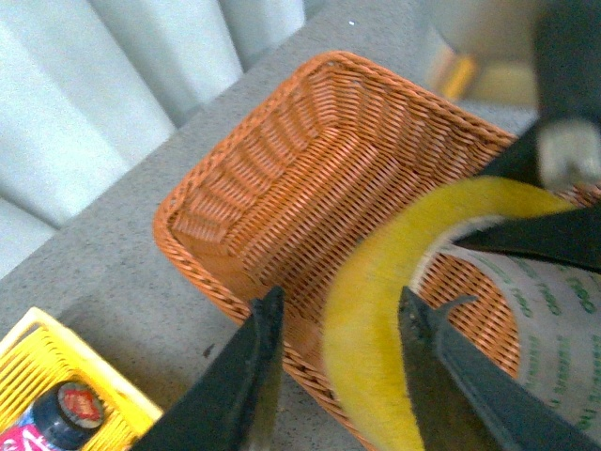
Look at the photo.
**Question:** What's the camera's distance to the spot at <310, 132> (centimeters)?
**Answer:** approximately 37 centimeters

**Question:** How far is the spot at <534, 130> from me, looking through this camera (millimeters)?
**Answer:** approximately 135 millimeters

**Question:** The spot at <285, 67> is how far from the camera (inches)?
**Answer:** approximately 18 inches

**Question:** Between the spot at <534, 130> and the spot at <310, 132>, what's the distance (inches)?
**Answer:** approximately 10 inches

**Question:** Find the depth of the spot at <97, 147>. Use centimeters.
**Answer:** approximately 36 centimeters

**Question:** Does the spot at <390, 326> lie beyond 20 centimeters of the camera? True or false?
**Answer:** false

